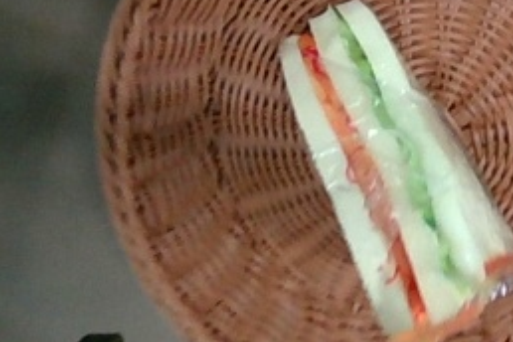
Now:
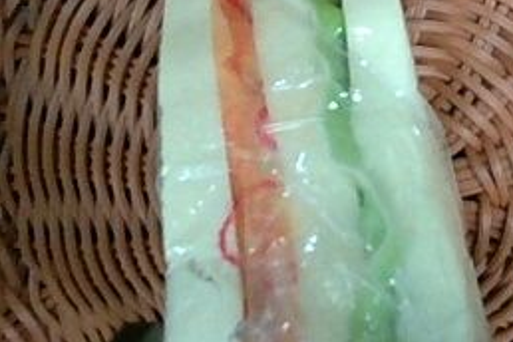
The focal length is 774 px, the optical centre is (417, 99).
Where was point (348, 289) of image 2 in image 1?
[403, 177]
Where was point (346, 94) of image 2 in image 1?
[380, 98]
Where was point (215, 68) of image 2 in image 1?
[320, 105]
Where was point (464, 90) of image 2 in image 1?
[443, 74]
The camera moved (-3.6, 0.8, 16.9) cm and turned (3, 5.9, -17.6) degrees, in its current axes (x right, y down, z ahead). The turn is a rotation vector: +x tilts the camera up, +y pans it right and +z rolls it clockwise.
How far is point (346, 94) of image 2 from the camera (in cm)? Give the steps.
Same point in image 1: (380, 98)
Lens distortion: small
With the camera's turn undone = (380, 98) rotated by (-3, -5.9, 17.6) degrees = (296, 115)
Parallax in x = 296 − 346 = -50 px
Pixels from centre = 296 − 417 = -121 px
Depth = (focal length × move right − pixels from centre × move ahead) / parallax = (774 × (-3.6) − (-121) × 16.9) / (-50) = (-2786.4 − (-2044.9)) / (-50) = -741.5 / (-50) = 14.8 cm
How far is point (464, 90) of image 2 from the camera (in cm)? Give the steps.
Same point in image 1: (443, 74)
Lens distortion: small
With the camera's turn undone = (443, 74) rotated by (-3, -5.9, 17.6) degrees = (365, 111)
Parallax in x = 365 − 464 = -99 px
Pixels from centre = 365 − 417 = -52 px
Depth = (focal length × move right − pixels from centre × move ahead) / parallax = (774 × (-3.6) − (-52) × 16.9) / (-99) = (-2786.4 − (-878.8)) / (-99) = -1907.6 / (-99) = 19.3 cm
